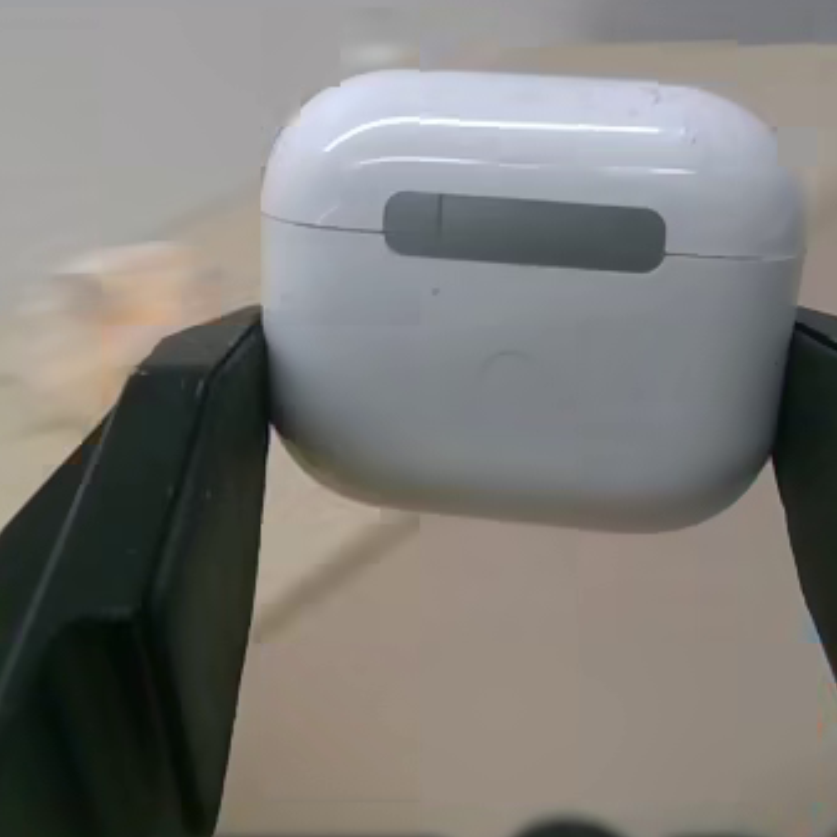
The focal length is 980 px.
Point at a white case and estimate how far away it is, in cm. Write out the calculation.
Position in the image: (532, 274)
Edges: (264, 284), (792, 315)
Size in the image = sqrt((792 - 264)^2 + (315 - 284)^2) = 529 px
Real size: about 4.8 cm
Distance from the camera = focal length * real size / size in the image = 980 * 4.8 / 529 = 8.9 cm
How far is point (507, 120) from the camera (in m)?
0.09
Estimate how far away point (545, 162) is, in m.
0.08
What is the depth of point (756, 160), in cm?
8.3
